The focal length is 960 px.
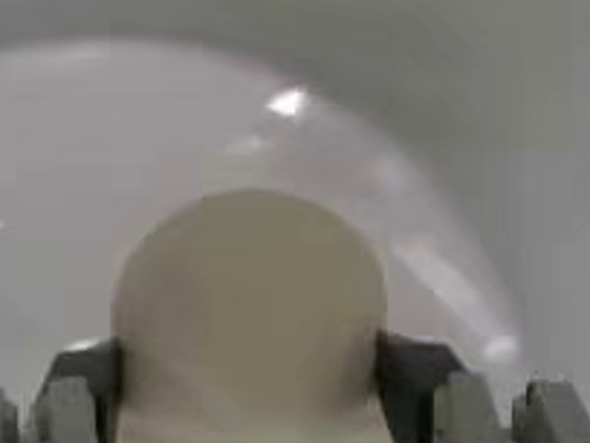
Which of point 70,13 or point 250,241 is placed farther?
point 70,13

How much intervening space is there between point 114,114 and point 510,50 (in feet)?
0.541

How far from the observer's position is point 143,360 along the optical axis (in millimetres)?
222

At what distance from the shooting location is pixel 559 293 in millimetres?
397

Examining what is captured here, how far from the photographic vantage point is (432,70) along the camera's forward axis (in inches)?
14.57

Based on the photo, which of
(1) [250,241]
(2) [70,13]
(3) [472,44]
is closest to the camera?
(1) [250,241]

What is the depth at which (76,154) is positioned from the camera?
31.1 cm

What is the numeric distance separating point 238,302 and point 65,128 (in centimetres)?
11.3

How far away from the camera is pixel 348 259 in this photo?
23.1 cm

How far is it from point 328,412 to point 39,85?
5.56 inches

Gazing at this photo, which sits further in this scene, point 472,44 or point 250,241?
point 472,44

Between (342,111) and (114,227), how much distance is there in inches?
3.47

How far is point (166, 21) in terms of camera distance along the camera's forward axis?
1.086 feet

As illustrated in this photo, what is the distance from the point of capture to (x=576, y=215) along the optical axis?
1.306ft

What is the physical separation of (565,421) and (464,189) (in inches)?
7.88

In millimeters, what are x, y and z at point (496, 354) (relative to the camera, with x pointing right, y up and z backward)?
(73, -48, -365)

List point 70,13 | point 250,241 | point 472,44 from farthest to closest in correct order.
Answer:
point 472,44 > point 70,13 > point 250,241

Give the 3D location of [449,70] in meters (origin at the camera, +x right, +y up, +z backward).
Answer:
(0.059, 0.059, -0.373)

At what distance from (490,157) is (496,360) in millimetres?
78

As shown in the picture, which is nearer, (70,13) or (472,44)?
(70,13)

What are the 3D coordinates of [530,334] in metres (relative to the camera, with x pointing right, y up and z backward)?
(0.092, -0.044, -0.393)

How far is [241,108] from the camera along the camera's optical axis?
0.324 m

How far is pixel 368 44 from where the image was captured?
14.17 inches
